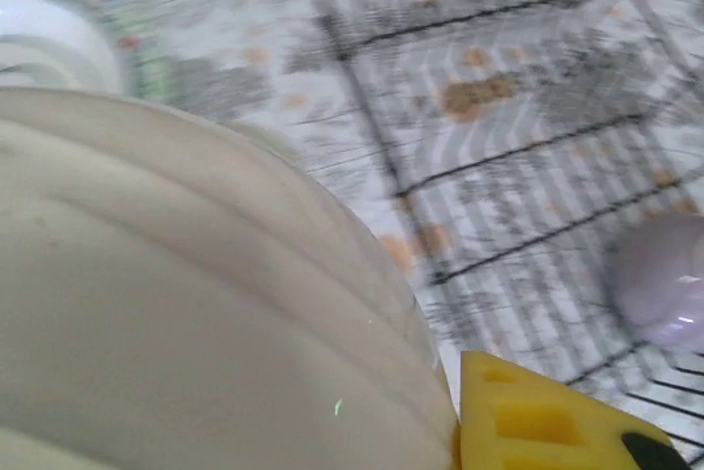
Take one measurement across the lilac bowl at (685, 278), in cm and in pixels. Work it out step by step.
Actual size: about 10.6 cm
Edges: (676, 350), (696, 215)
Size in pixels = sqrt((696 - 676)^2 + (350 - 215)^2) = 136 px
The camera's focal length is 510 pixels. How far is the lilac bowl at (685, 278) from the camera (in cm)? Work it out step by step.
Depth = focal length * actual size / size in pixels = 510 * 10.6 / 136 = 39.8 cm
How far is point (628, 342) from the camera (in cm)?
42.9
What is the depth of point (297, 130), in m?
0.441
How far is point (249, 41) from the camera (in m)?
0.464
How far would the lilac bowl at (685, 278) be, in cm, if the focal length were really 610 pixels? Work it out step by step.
Depth = focal length * actual size / size in pixels = 610 * 10.6 / 136 = 47.5 cm
